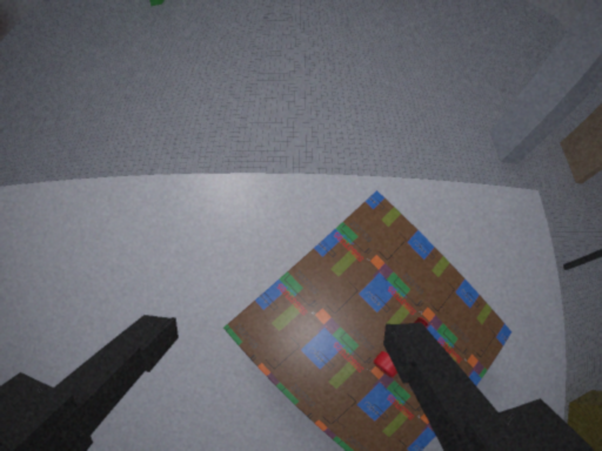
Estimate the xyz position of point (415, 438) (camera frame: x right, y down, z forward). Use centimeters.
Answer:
(8.6, 15.9, 16.7)

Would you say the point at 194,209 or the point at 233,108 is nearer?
the point at 194,209

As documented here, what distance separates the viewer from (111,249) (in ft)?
0.938

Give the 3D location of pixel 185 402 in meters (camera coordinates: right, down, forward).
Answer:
(-0.113, 0.173, 0.236)

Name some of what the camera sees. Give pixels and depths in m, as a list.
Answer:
- box (347, 318): 0.200 m

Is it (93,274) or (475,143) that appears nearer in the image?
(93,274)

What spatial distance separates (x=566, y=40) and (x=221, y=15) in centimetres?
224.7

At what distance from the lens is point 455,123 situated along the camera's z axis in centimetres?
149.6

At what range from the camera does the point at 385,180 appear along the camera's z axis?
1.085 feet

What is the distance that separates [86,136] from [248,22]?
4.486 ft

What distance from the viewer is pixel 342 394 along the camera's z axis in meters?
0.180

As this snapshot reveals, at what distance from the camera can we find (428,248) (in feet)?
0.726

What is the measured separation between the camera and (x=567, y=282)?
1174mm

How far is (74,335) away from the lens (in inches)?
9.74

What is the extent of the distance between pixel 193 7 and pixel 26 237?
8.202 ft

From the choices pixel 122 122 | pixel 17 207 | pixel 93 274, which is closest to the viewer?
pixel 93 274

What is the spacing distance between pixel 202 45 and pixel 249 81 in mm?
567

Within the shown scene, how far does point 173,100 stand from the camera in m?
1.465
